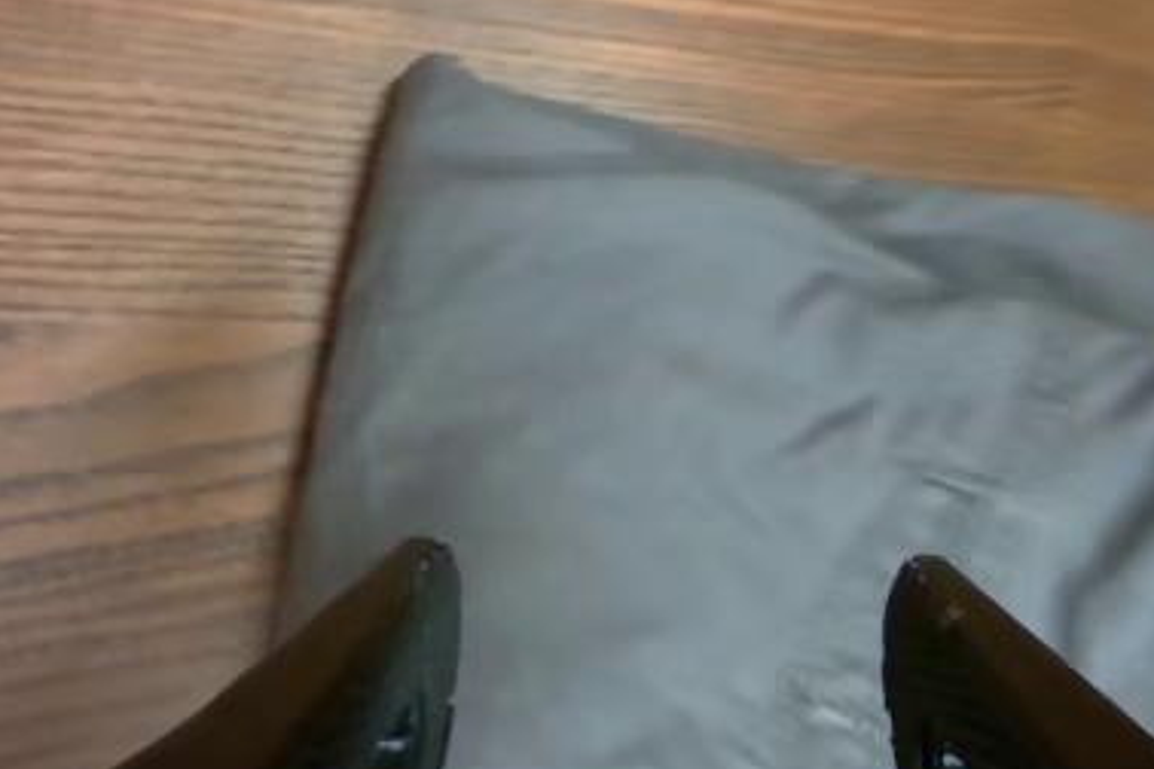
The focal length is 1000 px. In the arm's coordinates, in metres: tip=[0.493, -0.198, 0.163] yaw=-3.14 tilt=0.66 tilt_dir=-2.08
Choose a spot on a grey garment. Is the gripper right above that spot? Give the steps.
Grey garment: pixel (728, 373)
Spot straight below the gripper: (442, 442)
Offset right in the picture ~ 0.076 m
Offset up in the picture ~ 0.017 m
Picture right, in the arm's axes = (cos(yaw), sin(yaw)) = (cos(-3.14), sin(-3.14)) = (-1.000, -0.002)
Picture up, in the arm's axes = (-sin(yaw), cos(yaw)) = (0.002, -1.000)
Move = offset right * picture right + offset up * picture up = 0.076 * (-1.000, -0.002) + 0.017 * (0.002, -1.000) = (-0.076, -0.017) m
Goal = tip + move = (0.493, -0.198) + (-0.076, -0.017) = (0.417, -0.215) m
Distance to move = sqrt((-0.076)**2 + (-0.017)**2) = 0.078 m
Lined up (within 0.02 m)? 0.078 >= 0.02, so no
